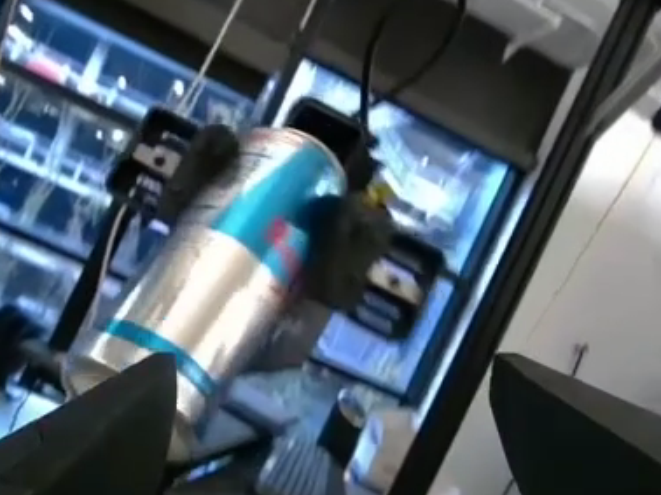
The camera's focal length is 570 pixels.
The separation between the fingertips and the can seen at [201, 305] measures 8.4 cm.
